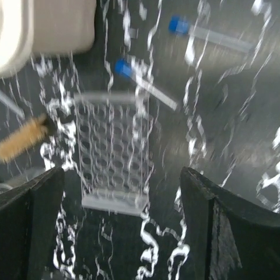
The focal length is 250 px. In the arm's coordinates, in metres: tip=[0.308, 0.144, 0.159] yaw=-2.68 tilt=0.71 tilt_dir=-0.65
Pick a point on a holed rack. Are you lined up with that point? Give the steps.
Holed rack: pixel (113, 154)
Spot straight below the gripper: (171, 127)
Error right in the picture ≈ -0.071 m
Error up in the picture ≈ -0.038 m
Picture right, in the arm's axes = (cos(yaw), sin(yaw)) = (cos(-2.68), sin(-2.68)) = (-0.895, -0.445)
Picture up, in the arm's axes = (-sin(yaw), cos(yaw)) = (0.445, -0.895)
Move = error right × picture right + error up × picture up = -0.071 × (-0.895, -0.445) + (-0.038) × (0.445, -0.895) = (0.047, 0.066) m
Target = tip + move = (0.308, 0.144) + (0.047, 0.066) = (0.355, 0.210) m
Distance to move = √(0.047² + 0.066²) = 0.081 m
Lined up (within 0.02 m)? 0.081 ≥ 0.02, so no
